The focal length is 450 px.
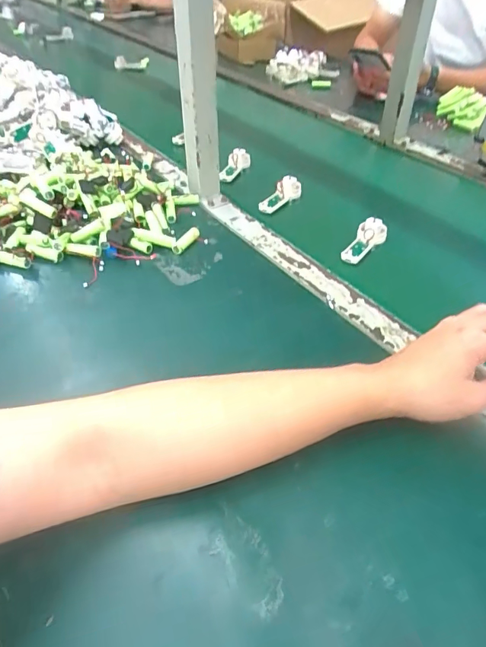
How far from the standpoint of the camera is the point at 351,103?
123.1cm

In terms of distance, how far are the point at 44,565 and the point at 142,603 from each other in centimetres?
7.1

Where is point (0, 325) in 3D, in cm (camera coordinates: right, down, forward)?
(-28.2, 0.2, 52.8)

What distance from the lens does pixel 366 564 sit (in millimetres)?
321

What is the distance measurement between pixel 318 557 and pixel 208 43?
0.569 meters

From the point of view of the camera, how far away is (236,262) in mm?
590

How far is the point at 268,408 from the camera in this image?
0.356m

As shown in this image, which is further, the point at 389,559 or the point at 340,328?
the point at 340,328

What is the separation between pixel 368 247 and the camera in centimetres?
62.1

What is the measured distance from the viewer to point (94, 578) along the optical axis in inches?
11.99

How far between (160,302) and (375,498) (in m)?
0.318

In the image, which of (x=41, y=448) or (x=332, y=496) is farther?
(x=332, y=496)

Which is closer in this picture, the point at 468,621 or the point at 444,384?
the point at 468,621

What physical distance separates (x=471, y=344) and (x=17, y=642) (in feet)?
1.270

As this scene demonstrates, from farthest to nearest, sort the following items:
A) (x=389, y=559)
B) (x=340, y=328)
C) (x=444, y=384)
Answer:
1. (x=340, y=328)
2. (x=444, y=384)
3. (x=389, y=559)

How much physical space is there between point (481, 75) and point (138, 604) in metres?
1.343

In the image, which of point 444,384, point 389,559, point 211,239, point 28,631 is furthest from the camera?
point 211,239

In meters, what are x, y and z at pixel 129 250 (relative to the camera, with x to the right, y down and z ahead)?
(-0.146, -0.094, 0.584)

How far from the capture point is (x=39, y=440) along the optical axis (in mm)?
297

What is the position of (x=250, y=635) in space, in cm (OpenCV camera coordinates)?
(0.5, 20.0, 29.1)

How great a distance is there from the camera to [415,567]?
1.051 feet

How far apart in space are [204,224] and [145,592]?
46.7cm

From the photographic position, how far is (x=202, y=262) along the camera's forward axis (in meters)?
0.581
